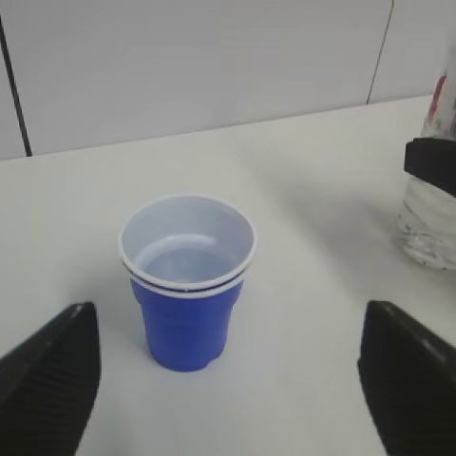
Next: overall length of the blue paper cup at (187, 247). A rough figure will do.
4 inches.
